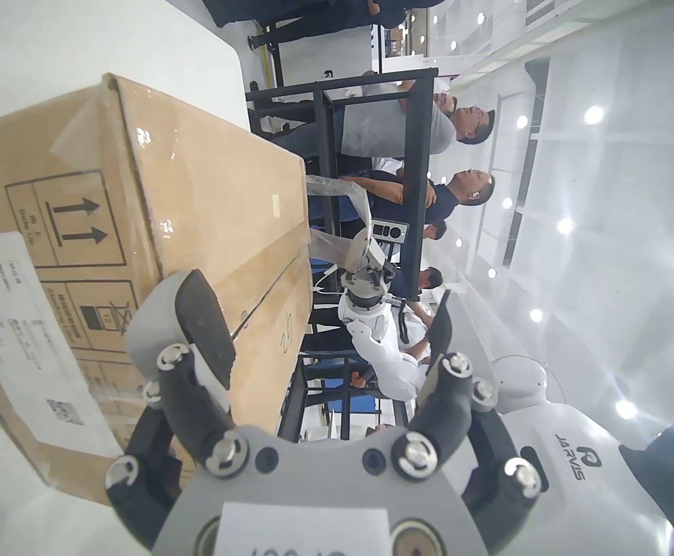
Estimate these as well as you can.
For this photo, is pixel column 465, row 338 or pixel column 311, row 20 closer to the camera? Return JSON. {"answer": "pixel column 465, row 338"}
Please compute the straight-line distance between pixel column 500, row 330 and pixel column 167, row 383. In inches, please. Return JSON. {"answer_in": 238}
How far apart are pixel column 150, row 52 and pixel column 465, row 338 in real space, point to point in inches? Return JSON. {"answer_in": 17}
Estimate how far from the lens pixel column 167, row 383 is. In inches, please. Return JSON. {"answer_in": 3}
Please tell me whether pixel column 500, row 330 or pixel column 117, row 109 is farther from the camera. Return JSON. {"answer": "pixel column 500, row 330"}
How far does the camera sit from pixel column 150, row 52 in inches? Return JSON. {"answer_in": 11}
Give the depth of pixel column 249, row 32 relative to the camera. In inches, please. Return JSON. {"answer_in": 73}
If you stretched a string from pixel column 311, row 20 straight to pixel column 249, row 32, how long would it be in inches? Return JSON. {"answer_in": 23}
